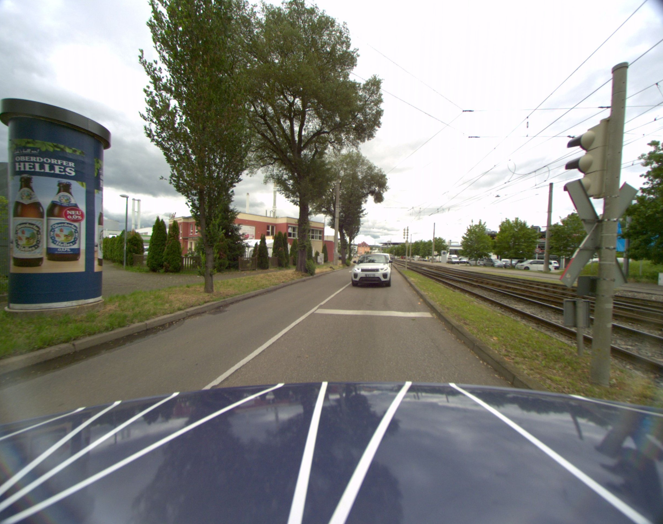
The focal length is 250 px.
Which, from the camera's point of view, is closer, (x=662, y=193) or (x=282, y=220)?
(x=662, y=193)

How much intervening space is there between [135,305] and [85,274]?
67.6 inches

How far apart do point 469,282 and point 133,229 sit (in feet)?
76.5

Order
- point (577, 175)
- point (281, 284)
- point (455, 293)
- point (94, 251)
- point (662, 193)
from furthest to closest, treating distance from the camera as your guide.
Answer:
point (662, 193)
point (281, 284)
point (455, 293)
point (94, 251)
point (577, 175)

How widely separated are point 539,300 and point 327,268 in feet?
61.5

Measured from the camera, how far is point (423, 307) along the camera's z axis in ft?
25.2

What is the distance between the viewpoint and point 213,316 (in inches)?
282

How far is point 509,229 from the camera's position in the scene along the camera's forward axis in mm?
39780

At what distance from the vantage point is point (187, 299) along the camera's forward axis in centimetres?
777

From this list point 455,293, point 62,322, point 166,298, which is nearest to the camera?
point 62,322

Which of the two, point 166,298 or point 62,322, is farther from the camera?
point 166,298

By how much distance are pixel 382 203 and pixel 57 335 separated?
109 feet

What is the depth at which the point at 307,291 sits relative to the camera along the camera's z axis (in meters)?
11.7

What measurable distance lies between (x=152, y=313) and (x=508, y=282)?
19.4 meters

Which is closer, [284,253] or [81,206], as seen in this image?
[81,206]

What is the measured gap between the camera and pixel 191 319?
21.2 ft

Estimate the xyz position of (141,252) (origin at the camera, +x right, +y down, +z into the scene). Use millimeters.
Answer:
(-13261, -671, 16981)

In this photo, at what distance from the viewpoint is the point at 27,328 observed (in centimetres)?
444

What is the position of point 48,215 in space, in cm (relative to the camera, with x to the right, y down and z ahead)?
(-544, -90, 462)

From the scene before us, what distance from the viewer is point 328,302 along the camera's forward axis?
8878 mm

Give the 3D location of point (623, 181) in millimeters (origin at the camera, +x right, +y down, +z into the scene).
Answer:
(3021, -832, 2627)

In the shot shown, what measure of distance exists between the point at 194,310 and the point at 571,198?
7833 millimetres

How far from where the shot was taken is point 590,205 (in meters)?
2.84
